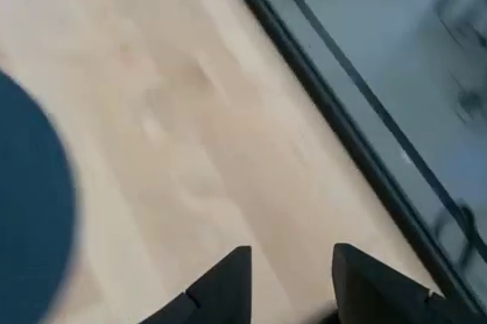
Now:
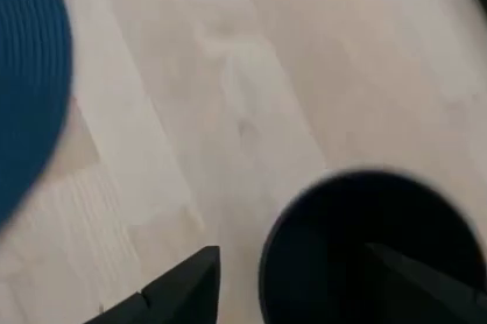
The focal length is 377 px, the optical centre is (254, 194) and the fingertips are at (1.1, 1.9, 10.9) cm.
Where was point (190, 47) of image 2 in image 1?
[176, 203]
